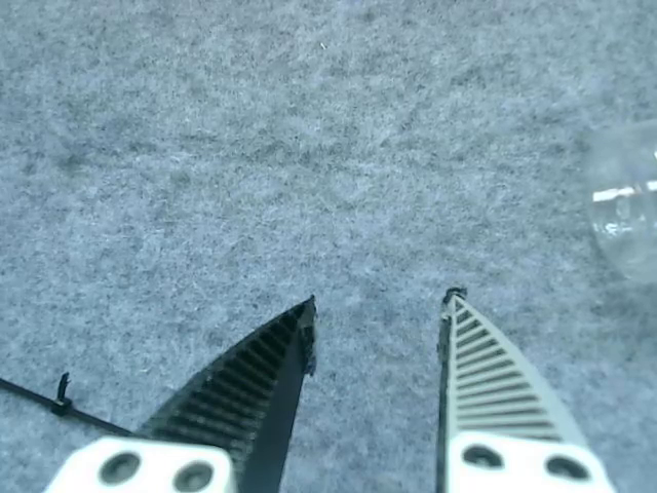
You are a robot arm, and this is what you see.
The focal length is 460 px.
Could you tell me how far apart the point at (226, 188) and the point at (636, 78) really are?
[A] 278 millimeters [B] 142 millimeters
[B]
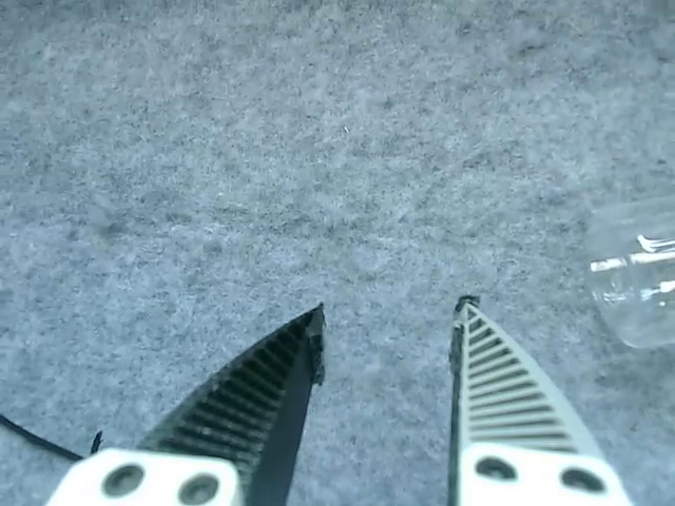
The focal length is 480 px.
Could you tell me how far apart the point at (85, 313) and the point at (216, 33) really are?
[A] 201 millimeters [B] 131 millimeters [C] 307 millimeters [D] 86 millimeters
[B]
